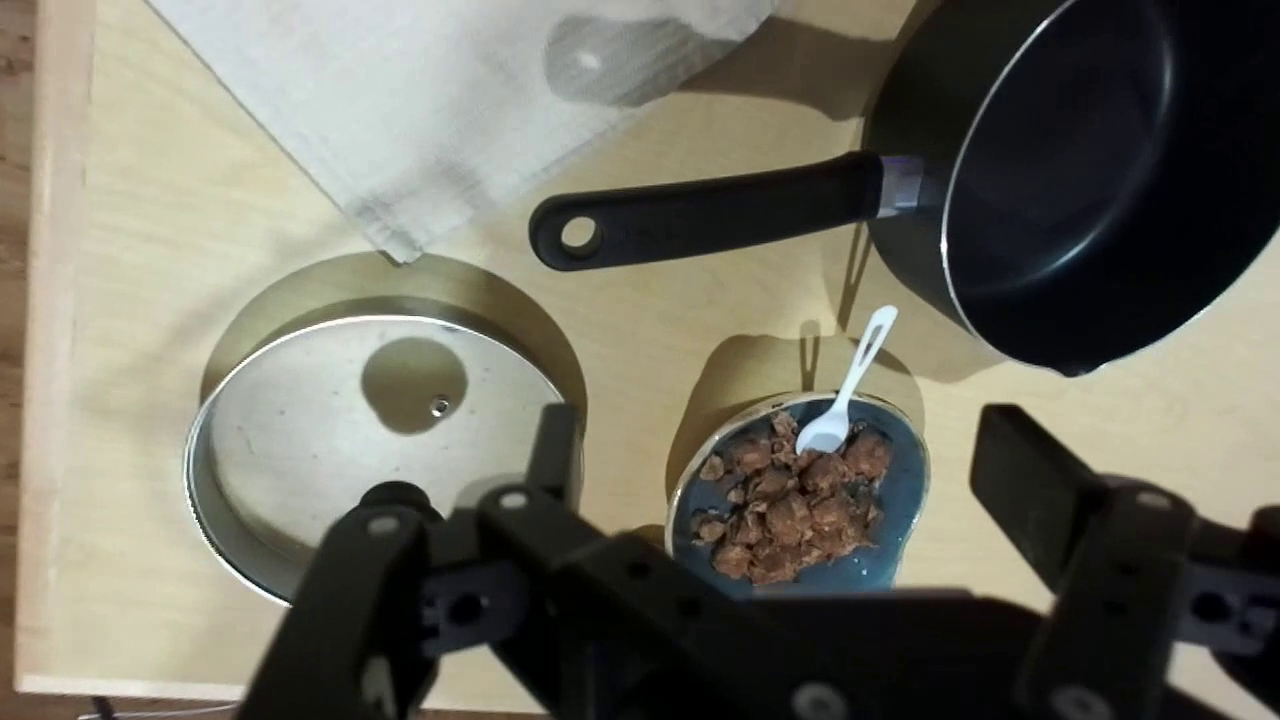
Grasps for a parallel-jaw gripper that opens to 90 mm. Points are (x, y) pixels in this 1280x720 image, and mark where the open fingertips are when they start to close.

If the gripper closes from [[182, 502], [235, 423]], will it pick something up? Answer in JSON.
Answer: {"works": false, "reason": "slips"}

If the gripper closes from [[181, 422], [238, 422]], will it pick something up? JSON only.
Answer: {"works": true}

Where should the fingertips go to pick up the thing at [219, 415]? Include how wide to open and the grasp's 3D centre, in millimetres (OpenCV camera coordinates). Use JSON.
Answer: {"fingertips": [[168, 480], [260, 450]], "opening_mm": 48, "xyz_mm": [-227, 55, 387]}

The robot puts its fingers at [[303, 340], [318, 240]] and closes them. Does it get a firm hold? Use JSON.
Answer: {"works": false, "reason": "off_balance"}

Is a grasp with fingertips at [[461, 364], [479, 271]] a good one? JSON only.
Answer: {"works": true}

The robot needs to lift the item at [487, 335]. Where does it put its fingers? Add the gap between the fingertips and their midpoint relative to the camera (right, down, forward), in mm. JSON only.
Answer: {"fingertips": [[406, 331], [409, 283]], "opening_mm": 27, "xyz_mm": [-121, -28, 376]}

